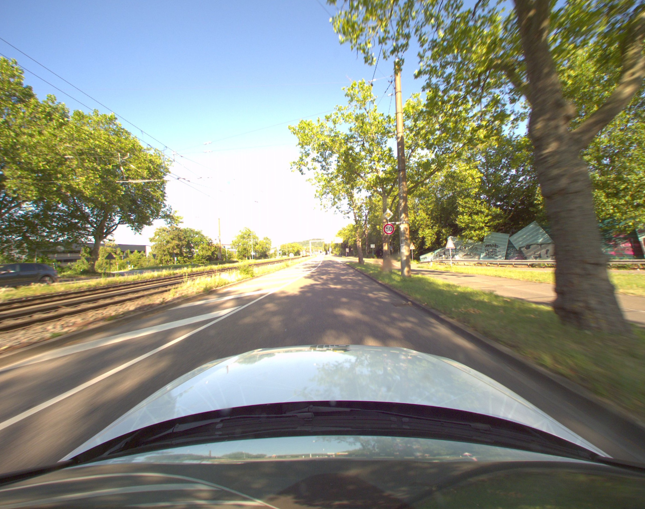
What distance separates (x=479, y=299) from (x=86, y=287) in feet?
58.6

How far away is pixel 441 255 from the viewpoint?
33.8 m

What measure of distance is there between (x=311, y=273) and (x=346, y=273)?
271 centimetres

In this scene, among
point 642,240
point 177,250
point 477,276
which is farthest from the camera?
point 177,250

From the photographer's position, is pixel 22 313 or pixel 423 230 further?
pixel 423 230

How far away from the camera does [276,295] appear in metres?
9.24

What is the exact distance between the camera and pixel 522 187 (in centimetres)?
2415

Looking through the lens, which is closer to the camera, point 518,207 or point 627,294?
point 627,294

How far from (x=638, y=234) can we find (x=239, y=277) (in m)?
28.8

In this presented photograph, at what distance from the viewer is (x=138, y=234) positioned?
4087cm

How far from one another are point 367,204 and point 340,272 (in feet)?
33.0

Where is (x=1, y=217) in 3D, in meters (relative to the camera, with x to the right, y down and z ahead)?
(-30.27, -3.45, 23.75)

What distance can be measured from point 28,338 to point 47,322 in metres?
2.09

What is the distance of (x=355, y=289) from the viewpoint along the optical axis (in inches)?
406

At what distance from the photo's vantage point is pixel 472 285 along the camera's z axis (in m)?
11.1

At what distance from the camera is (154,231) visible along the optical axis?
222 feet

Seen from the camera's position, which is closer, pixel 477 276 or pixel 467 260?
pixel 477 276

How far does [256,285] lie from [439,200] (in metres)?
31.6

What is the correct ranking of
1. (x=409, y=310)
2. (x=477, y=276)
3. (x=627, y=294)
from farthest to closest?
1. (x=477, y=276)
2. (x=627, y=294)
3. (x=409, y=310)

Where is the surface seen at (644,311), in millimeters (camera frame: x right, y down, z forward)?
(7548, 1326, 5623)

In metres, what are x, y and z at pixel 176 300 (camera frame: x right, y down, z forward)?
(-4.59, 1.43, 7.83)

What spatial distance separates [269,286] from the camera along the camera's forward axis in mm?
11902

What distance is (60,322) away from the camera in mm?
6432
